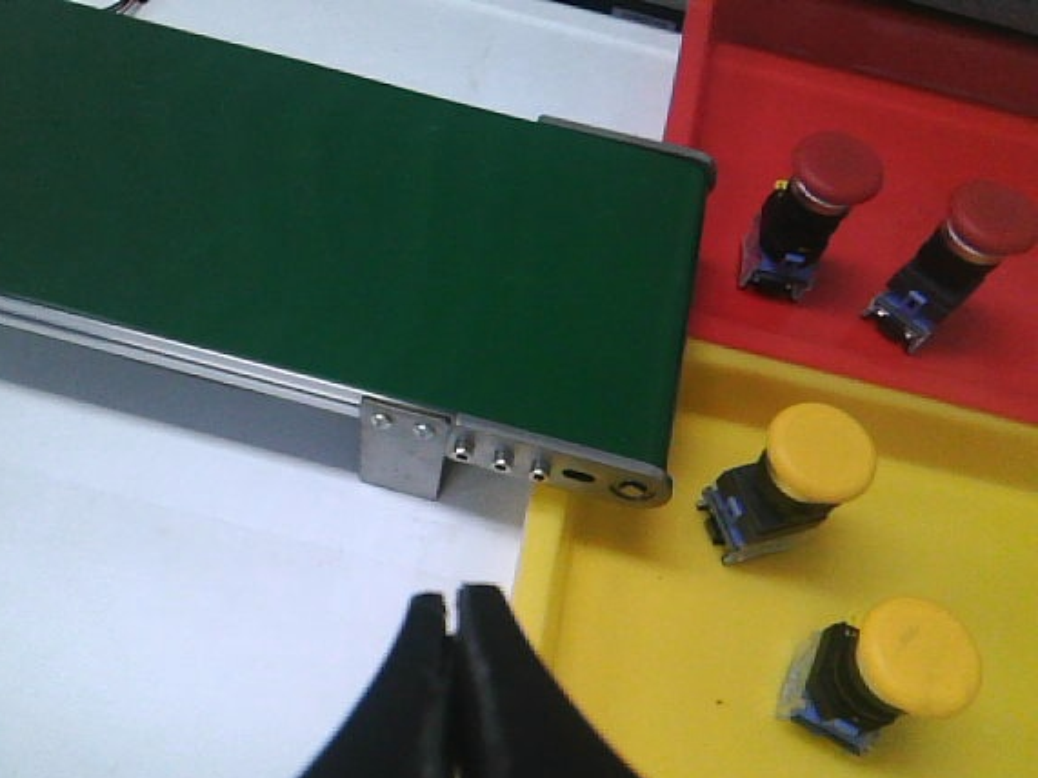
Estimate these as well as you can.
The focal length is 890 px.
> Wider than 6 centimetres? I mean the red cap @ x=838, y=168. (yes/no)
no
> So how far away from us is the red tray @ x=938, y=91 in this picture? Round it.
51 centimetres
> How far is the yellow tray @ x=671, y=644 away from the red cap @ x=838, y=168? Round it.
21 centimetres
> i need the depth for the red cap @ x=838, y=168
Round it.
37 centimetres
